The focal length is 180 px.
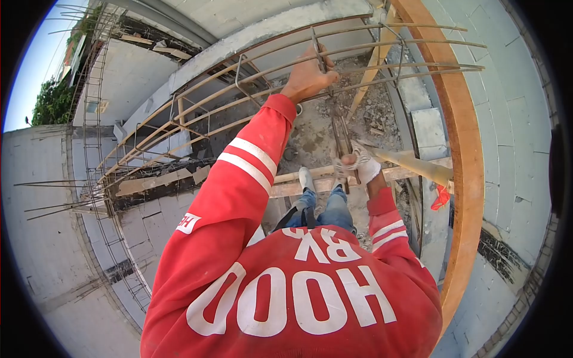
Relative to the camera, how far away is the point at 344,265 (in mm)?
281

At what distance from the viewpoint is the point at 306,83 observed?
0.320 m

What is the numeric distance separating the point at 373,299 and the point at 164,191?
1.571 metres

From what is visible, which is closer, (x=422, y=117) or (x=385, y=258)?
(x=385, y=258)

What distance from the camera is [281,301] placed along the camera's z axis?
196mm

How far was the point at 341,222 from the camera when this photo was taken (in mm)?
587

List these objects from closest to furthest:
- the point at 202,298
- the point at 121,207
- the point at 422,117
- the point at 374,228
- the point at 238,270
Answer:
the point at 202,298, the point at 238,270, the point at 374,228, the point at 121,207, the point at 422,117

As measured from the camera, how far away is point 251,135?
307 millimetres

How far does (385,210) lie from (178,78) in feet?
7.662

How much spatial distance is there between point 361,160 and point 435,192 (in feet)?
4.434

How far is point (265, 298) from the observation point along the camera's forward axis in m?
0.194

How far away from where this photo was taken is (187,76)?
167.3 centimetres

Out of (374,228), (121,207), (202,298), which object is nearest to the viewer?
(202,298)

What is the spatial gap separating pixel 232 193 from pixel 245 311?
0.569 feet

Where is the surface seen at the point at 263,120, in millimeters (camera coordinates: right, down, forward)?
(-34, -90, 311)

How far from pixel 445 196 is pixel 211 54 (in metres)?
2.650

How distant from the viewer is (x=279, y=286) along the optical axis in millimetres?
221

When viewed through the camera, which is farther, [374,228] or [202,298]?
[374,228]

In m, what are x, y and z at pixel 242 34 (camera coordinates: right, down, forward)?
(-0.419, -1.412, 1.461)

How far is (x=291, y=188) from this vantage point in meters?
1.519

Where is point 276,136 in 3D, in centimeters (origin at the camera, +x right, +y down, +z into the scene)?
(-1.2, -6.2, 32.0)

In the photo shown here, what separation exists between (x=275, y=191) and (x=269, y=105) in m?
1.303

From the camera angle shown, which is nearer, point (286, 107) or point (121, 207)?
point (286, 107)
